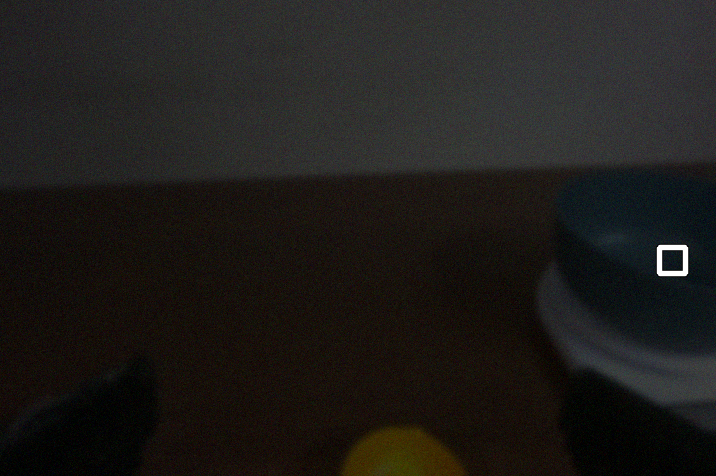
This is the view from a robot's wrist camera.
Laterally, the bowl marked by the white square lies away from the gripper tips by 25.0 centimetres to the right.
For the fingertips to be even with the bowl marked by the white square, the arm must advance 24.0 centimetres.
